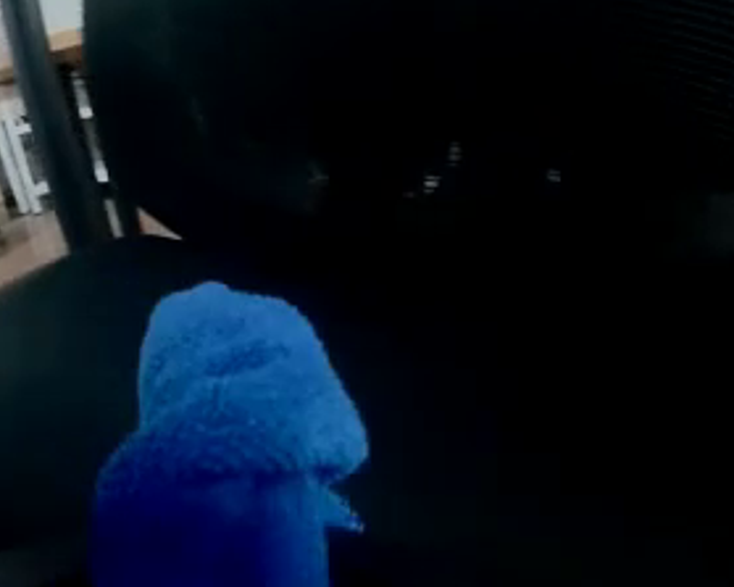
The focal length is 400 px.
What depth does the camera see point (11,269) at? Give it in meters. approx. 1.353 meters
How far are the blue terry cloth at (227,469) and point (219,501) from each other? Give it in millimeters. approx. 6 millimeters
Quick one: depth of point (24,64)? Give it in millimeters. approx. 297 millimeters
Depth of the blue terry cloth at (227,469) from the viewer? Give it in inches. approx. 2.3 inches
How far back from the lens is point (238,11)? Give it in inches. approx. 6.3 inches
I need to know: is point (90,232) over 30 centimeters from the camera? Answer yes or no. yes
